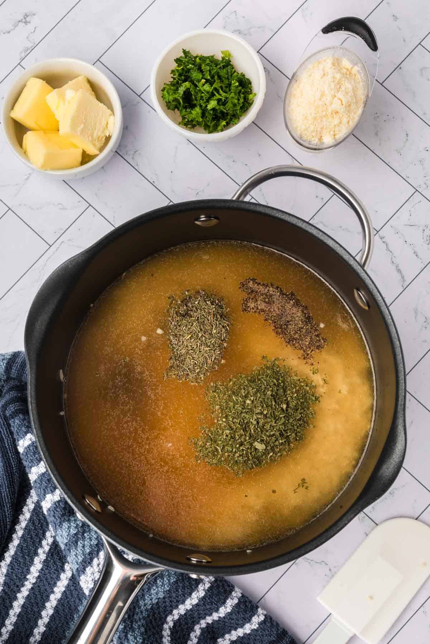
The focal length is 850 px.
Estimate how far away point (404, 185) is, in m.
0.66
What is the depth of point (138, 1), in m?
0.66
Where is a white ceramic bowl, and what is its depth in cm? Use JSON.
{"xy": [208, 48], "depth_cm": 64.3}
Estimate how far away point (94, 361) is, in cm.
60.4
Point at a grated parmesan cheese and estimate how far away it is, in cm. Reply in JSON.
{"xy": [327, 100], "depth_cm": 62.3}
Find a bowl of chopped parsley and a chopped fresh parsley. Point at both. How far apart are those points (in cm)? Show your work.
Bowl of chopped parsley: pixel (208, 84), depth ≈ 62.6 cm
Chopped fresh parsley: pixel (208, 91), depth ≈ 62.5 cm
Difference in the image plane ≈ 0.5 cm
Depth difference = 62.6 - 62.5 = 0.1 cm
Straight-line distance = sqrt(difference in the image plane^2 + depth difference^2) = sqrt(0.5^2 + 0.1^2) = 0.5 cm
